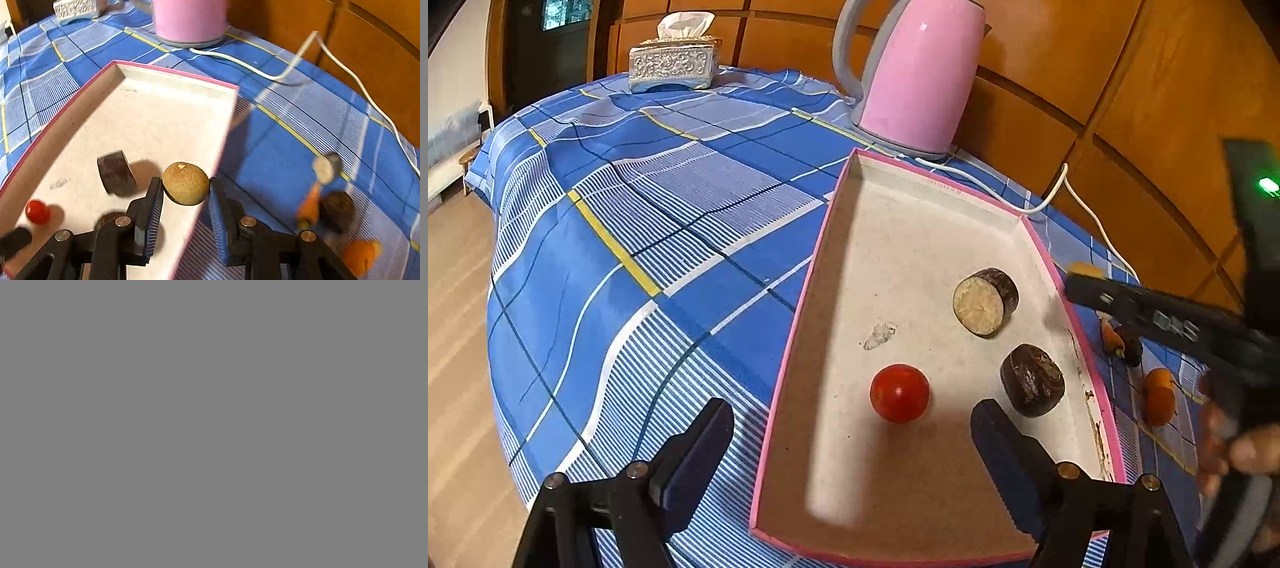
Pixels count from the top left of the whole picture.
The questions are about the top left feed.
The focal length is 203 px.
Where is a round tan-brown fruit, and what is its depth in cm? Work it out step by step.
Position in the image: (186, 187)
Edges: (182, 205), (189, 163)
Span in the image = sqrt((189 - 182)**2 + (205 - 163)**2) = 43 px
Physical span ~ 2.6 cm
Depth = focal length * physical span / span in the image = 203 * 2.6 / 43 = 12.3 cm
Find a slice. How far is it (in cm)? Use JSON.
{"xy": [326, 167], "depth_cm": 18.0}
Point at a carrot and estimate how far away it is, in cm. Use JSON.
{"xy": [309, 204], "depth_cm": 16.2}
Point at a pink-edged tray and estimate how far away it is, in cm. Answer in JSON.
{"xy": [157, 97], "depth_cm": 26.4}
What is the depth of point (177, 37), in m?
0.339
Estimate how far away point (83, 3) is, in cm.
49.4
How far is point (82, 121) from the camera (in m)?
0.236
